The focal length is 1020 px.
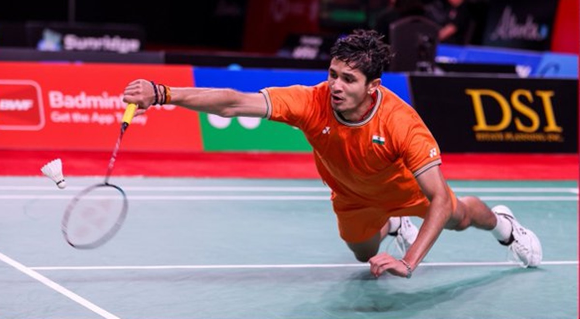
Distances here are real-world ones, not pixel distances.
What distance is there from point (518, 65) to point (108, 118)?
355 inches

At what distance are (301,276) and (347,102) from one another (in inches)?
56.6

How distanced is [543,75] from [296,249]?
10.2 metres

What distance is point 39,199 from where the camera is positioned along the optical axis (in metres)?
8.02

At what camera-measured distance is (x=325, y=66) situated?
546 inches

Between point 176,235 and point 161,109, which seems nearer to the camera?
point 176,235

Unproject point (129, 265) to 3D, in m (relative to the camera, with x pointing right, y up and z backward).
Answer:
(-0.97, -0.64, -6.17)

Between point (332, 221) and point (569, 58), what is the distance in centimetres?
937

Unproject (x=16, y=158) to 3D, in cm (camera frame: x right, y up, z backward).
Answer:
(-267, 1, -1000)

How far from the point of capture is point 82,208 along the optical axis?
7.38m

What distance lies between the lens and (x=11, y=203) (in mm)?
7871

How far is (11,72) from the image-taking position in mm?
10188

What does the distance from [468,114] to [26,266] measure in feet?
20.4

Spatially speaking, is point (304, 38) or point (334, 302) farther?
point (304, 38)

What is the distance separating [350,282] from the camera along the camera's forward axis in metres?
6.02

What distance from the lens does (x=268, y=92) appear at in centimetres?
514

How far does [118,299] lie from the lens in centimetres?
543

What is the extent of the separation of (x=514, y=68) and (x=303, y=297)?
31.4 feet

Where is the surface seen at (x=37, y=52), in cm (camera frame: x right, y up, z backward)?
(-311, 132, -1259)

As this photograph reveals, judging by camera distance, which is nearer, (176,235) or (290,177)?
(176,235)

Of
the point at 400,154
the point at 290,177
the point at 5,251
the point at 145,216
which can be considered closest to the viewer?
the point at 400,154

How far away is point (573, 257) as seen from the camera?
685 centimetres

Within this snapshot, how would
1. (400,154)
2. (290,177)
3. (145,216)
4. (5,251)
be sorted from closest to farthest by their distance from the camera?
1. (400,154)
2. (5,251)
3. (145,216)
4. (290,177)
